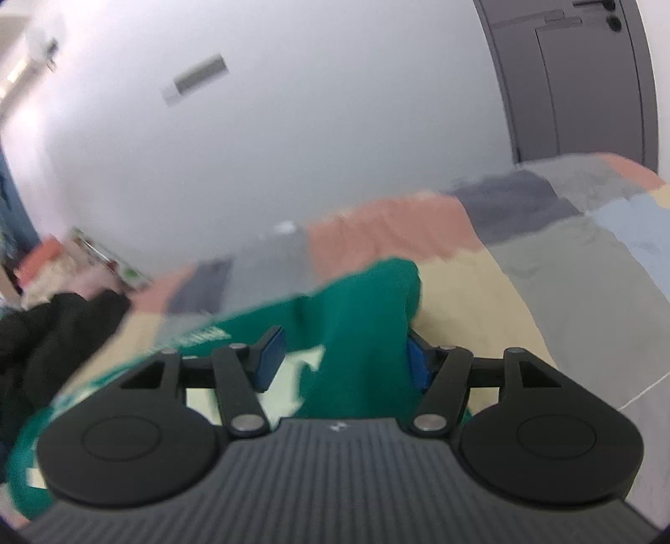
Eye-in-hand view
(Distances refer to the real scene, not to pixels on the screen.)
Quick check: how far is pixel (117, 160) from pixel (216, 288)?
Answer:
1.369 m
Based on this photo, what's the distance between pixel (202, 314) and pixel (123, 41)?
Answer:
1.540 m
which is deeper pixel (117, 160) or pixel (216, 288)
Answer:
pixel (117, 160)
What's the camera's distance to pixel (501, 83)?
Answer:
1.165 m
